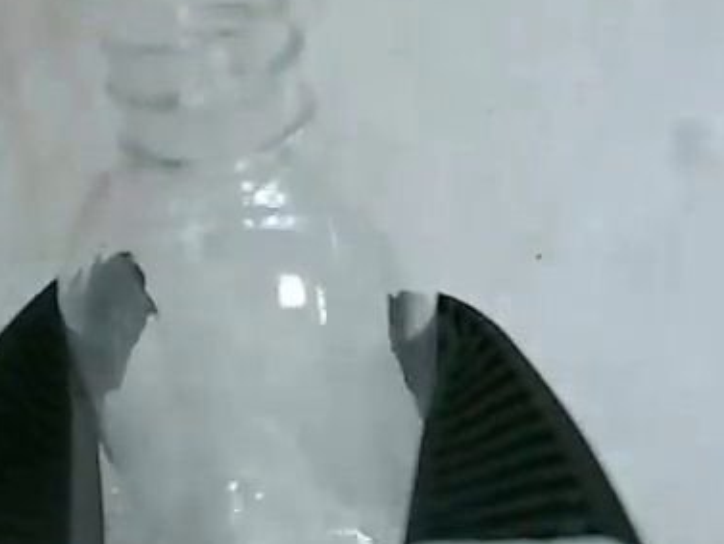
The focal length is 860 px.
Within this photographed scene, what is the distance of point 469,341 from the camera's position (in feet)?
0.40

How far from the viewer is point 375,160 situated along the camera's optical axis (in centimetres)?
21.4

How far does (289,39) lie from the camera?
0.659 ft

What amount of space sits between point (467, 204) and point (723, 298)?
7.2 centimetres

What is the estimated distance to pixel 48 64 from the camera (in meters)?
0.20

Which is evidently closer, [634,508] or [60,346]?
[60,346]

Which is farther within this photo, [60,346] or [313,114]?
[313,114]

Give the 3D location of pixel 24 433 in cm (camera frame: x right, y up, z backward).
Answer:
(-3.8, -1.8, -9.7)

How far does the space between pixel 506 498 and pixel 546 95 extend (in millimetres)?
138

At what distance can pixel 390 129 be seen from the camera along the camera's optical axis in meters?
0.21

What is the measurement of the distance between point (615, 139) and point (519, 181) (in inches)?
0.98

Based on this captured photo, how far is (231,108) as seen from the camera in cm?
20.5

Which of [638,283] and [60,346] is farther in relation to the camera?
[638,283]

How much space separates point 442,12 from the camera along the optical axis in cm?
20.1

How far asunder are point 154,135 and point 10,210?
4.3 centimetres

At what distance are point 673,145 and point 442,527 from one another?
157 millimetres

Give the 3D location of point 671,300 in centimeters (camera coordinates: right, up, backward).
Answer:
(7.9, -0.7, -23.4)

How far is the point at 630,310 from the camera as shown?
0.23 metres

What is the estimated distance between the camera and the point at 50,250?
217 mm

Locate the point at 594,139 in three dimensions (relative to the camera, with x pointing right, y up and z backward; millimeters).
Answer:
(57, 33, -216)

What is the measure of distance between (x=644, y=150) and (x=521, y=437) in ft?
0.44
